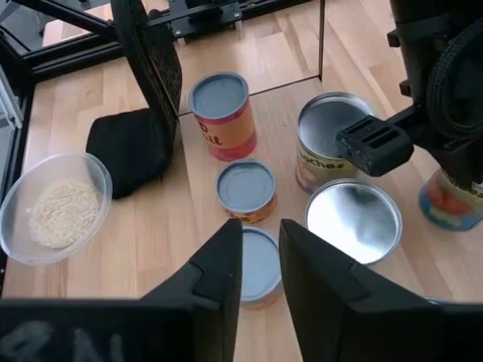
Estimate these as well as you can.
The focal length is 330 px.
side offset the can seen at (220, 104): Left: 2.0cm
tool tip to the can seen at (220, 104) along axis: 25.6cm
